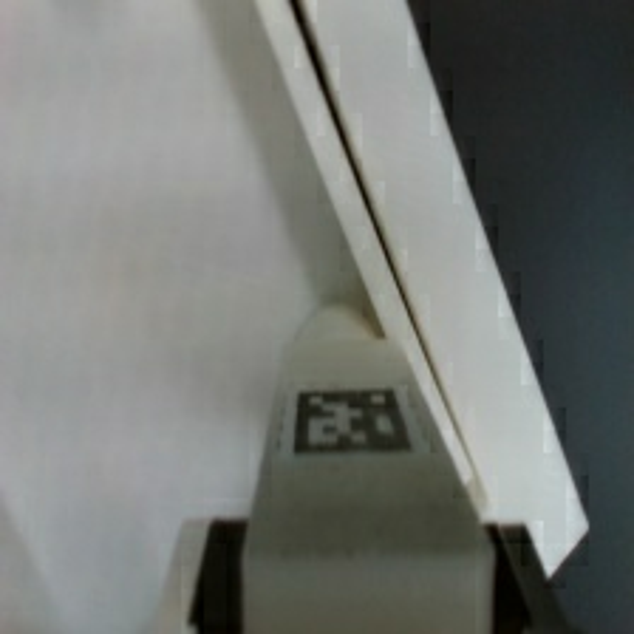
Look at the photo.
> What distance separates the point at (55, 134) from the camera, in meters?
About 0.134 meters from the camera.
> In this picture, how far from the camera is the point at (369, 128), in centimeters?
Maybe 11.0 centimeters.
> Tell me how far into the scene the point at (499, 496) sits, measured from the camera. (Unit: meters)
I'd say 0.119 meters.
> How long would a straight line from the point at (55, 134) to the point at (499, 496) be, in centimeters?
Best guess: 14.0 centimeters.
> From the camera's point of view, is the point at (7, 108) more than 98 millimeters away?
yes
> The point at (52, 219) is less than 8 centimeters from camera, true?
no
